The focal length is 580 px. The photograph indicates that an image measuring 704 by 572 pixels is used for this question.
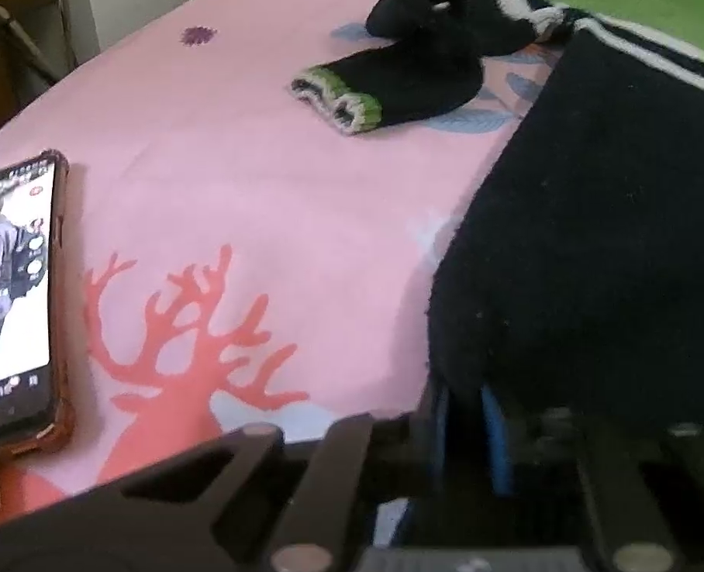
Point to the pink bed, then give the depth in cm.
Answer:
[241,155], 26.9 cm

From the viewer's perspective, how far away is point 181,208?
24.6 cm

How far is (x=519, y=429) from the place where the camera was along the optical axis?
10.2 centimetres

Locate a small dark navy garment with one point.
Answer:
(691, 217)

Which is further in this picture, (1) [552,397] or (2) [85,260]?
(2) [85,260]

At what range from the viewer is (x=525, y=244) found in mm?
190

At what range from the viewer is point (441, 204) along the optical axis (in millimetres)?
237

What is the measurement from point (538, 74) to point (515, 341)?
214 mm

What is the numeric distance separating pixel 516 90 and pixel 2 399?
0.287 metres

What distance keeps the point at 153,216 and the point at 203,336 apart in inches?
2.88

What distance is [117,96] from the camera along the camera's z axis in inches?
12.68

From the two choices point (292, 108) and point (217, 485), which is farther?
point (292, 108)

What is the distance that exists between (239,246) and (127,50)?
236mm

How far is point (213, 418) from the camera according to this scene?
6.96 inches

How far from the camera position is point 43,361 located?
18.6 cm

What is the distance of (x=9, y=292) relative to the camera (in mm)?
208

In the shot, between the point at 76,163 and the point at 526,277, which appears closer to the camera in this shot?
the point at 526,277

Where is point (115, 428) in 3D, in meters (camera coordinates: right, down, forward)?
(-0.078, 0.046, 0.177)

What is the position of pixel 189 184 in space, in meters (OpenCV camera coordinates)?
(-0.075, -0.045, 0.256)
